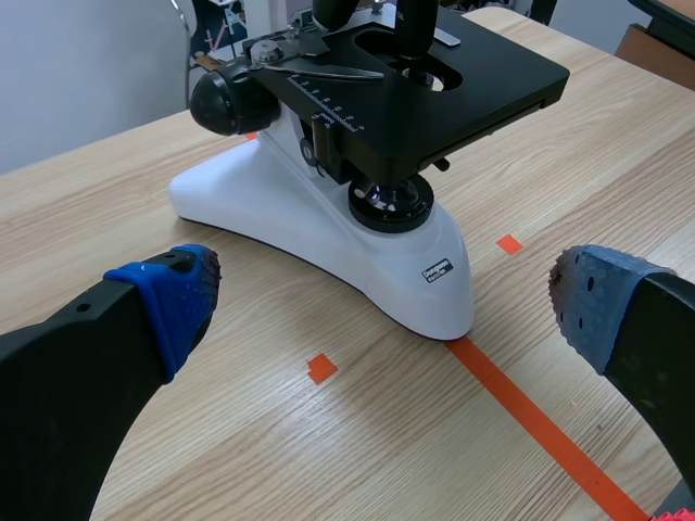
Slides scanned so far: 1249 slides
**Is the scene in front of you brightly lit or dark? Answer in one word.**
Bright

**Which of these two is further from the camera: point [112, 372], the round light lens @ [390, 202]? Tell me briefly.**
Looks like the round light lens @ [390, 202].

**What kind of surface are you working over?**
A light wood-grain tabletop

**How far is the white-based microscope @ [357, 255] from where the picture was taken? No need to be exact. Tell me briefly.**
Roughly 32 centimeters from the viewpoint.

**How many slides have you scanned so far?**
I have scanned 1249 slides so far.

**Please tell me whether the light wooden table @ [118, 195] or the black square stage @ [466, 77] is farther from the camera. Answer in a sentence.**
The light wooden table is further away.

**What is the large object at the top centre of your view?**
It is a microscope with a white base and a black stage.

